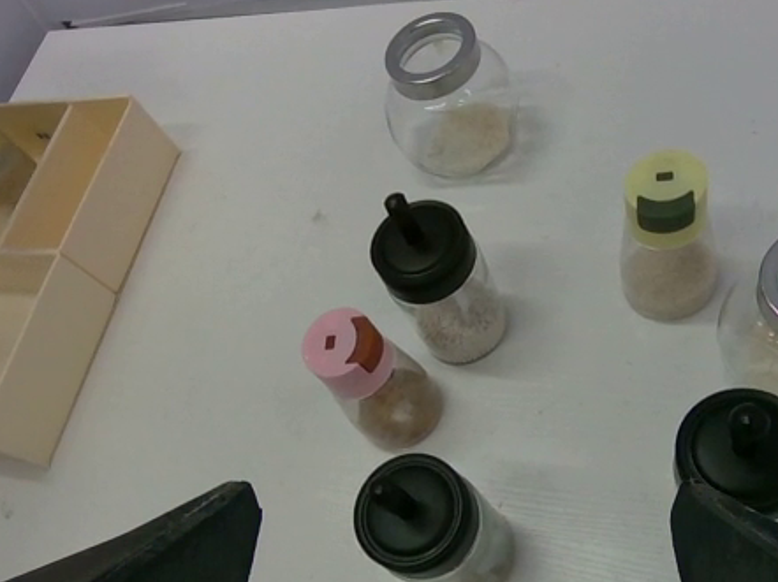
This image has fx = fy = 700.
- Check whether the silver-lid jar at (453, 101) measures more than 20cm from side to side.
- Nope.
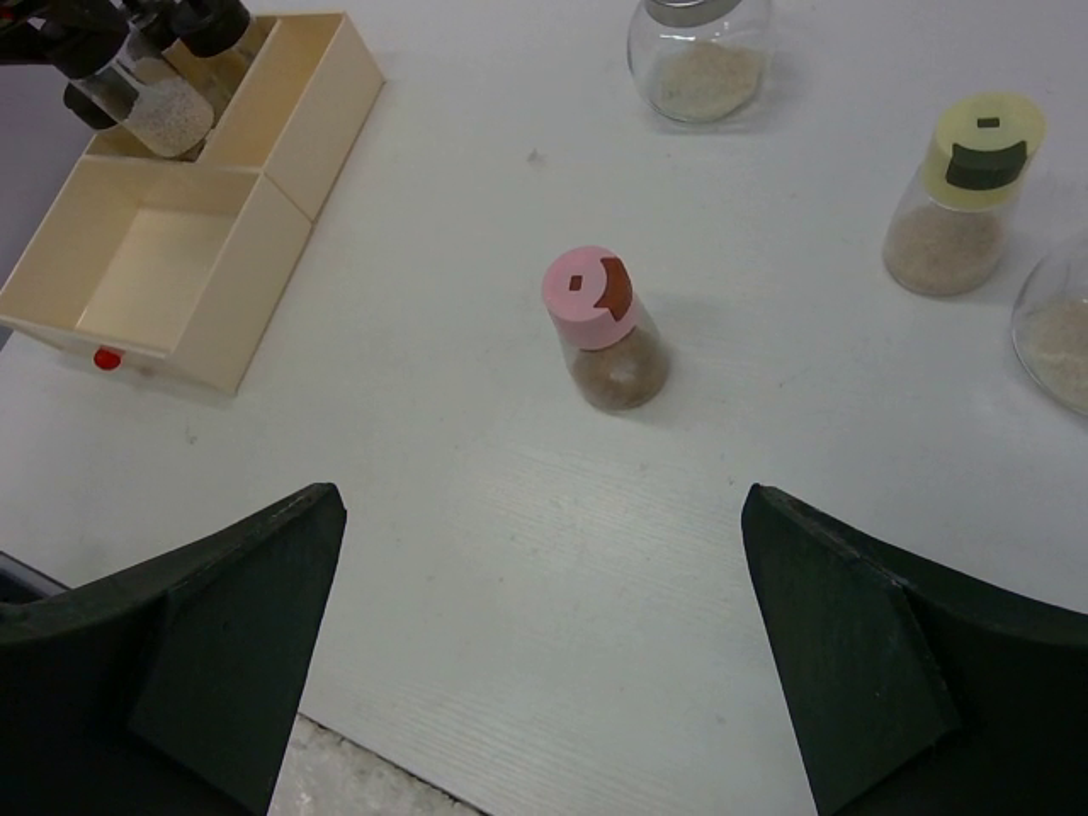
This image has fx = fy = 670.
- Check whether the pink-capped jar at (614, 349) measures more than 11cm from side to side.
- Nope.
